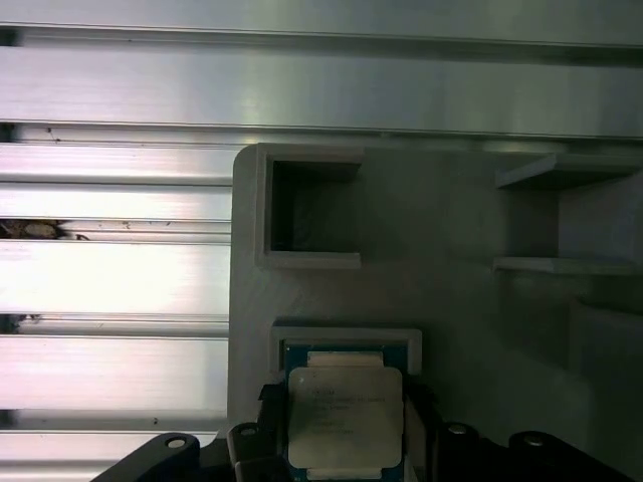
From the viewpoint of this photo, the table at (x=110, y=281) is 0.165 m away.
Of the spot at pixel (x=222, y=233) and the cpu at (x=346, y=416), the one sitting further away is the spot at pixel (x=222, y=233).
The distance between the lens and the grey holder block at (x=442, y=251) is 0.162 m.
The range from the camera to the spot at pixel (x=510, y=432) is 0.164 m.
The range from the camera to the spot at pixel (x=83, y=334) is 0.165 m.
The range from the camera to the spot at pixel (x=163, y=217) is 0.166 m.
